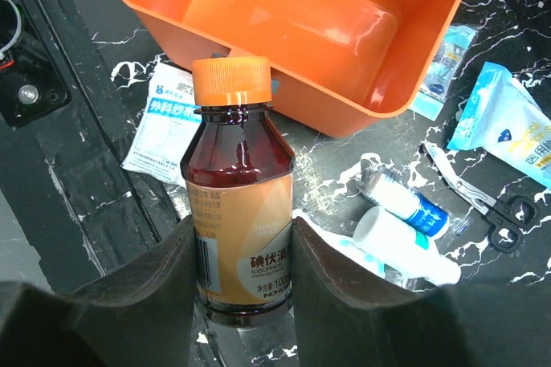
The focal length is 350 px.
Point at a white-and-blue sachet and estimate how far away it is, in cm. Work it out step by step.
Pixel: (164, 130)
Edge pixels: (152, 176), (187, 73)
Size in pixels = √((187 − 152)² + (176 − 73)²) = 109 px
True size ≈ 10.7 cm
Depth = focal length × true size ÷ size in pixels = 350 × 10.7 ÷ 109 = 34.4 cm
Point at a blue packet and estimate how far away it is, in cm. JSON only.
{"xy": [527, 142], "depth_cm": 34.8}
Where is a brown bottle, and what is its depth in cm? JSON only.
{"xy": [238, 174], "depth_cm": 11.6}
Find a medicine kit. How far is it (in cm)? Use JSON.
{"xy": [358, 118], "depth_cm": 23.8}
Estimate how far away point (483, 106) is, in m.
0.35
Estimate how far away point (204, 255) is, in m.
0.13
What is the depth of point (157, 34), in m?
0.27
